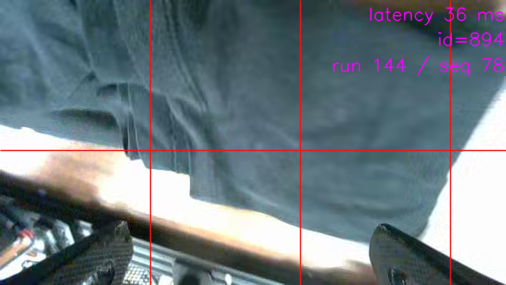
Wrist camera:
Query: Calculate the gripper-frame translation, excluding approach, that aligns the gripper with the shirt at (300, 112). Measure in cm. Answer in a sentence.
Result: In the plane perpendicular to the gripper's axis, the tool must move to align with the shirt at (300, 112) by 3.6 centimetres to the right and 1.3 centimetres up.
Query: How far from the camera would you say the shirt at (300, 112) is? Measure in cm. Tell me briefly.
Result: The depth of the shirt at (300, 112) is 18.7 centimetres.
